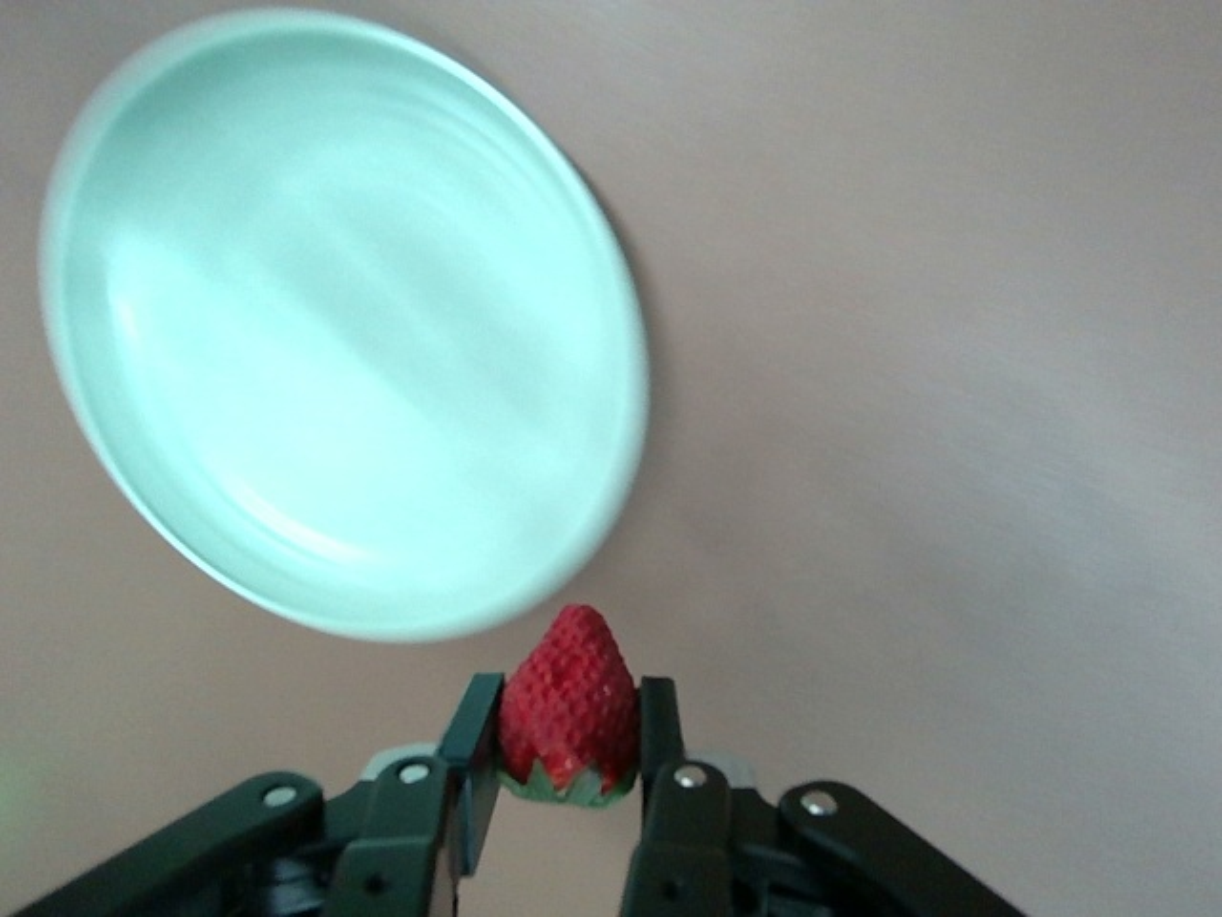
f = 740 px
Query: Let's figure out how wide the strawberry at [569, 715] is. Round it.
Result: 3 cm.
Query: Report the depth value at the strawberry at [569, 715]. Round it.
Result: 14 cm.
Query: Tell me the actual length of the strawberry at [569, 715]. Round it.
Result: 4 cm.
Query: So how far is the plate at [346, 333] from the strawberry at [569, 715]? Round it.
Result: 17 cm.
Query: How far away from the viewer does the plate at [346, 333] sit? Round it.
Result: 26 cm.
